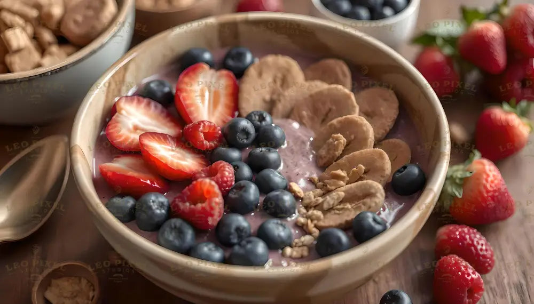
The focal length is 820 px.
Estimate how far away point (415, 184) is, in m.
0.322
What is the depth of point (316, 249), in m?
0.307
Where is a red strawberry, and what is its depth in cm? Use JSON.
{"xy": [139, 122], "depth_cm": 34.9}
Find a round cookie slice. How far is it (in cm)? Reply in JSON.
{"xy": [324, 107], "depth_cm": 35.3}
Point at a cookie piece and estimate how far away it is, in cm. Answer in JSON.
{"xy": [367, 160], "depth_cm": 32.9}
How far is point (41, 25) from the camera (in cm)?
37.4
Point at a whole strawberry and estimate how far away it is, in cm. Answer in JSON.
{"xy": [476, 193], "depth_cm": 35.2}
